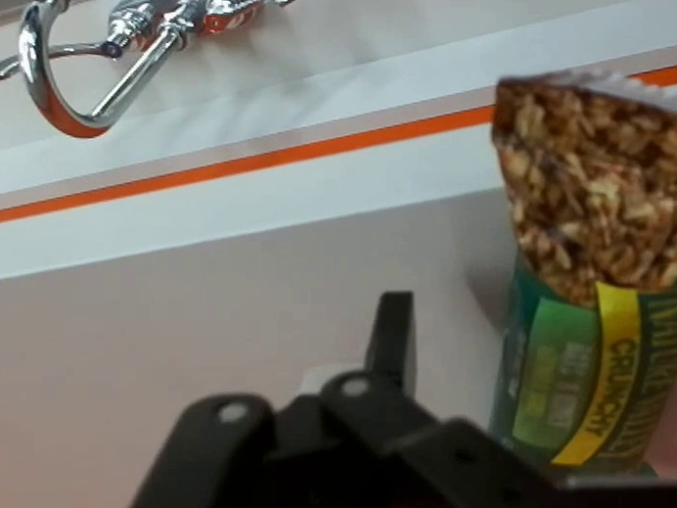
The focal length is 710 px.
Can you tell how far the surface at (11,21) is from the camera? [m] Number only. 0.746
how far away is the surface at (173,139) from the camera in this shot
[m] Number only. 0.723
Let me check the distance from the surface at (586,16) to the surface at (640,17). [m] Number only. 0.050
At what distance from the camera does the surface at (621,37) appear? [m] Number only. 0.567
